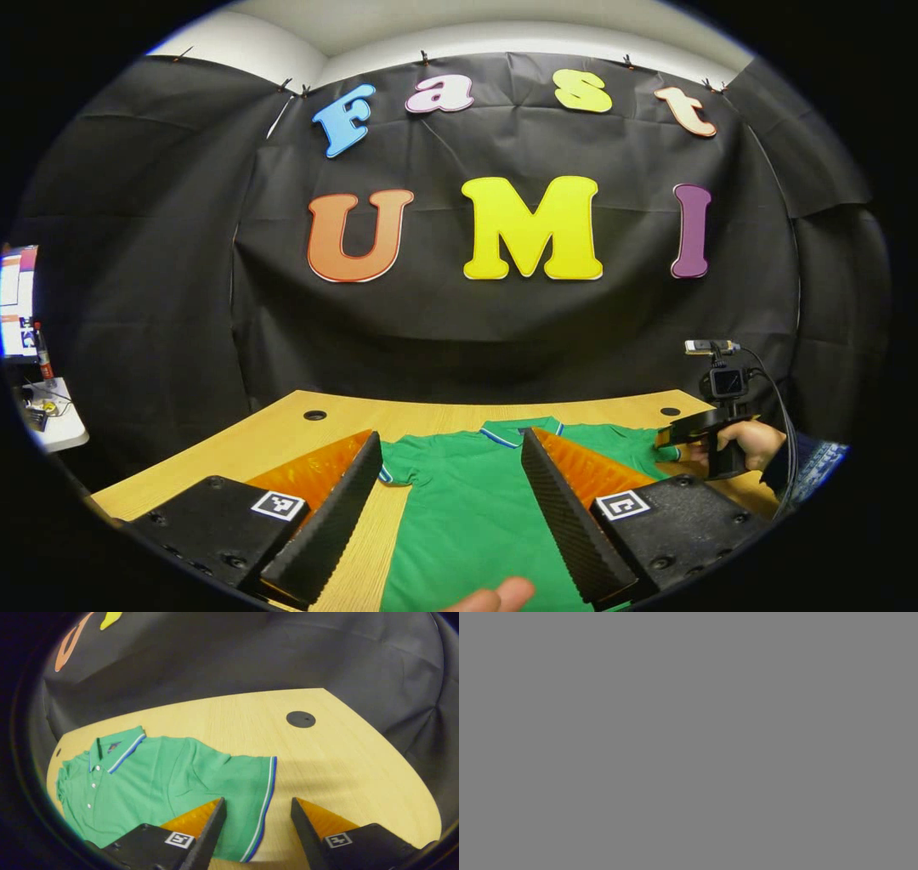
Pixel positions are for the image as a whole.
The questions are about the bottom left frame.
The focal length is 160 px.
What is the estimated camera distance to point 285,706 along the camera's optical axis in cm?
28.3

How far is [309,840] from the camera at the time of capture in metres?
0.071

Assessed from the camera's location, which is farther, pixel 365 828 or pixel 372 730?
pixel 372 730

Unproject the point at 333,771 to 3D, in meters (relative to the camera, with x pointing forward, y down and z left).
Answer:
(0.154, 0.046, -0.125)

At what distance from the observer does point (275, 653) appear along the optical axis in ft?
0.932

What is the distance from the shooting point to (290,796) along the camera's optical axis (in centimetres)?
14.5

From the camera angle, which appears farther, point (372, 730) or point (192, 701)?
point (192, 701)

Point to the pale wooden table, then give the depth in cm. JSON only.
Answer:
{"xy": [345, 758], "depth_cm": 16.3}

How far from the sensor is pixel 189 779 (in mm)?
182

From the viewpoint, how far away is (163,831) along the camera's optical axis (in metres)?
0.074

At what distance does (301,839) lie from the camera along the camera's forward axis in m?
0.088

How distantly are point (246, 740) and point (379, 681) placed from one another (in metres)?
0.396

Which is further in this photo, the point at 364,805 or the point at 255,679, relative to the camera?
the point at 255,679

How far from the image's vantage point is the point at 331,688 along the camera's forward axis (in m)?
0.327

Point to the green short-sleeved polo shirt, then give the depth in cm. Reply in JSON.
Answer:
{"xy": [162, 783], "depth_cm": 17.6}

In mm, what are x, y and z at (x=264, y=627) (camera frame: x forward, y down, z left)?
(235, -270, -59)

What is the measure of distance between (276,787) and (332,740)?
125mm

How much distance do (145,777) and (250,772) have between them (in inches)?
5.57

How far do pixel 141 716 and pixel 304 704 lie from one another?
1.293 ft
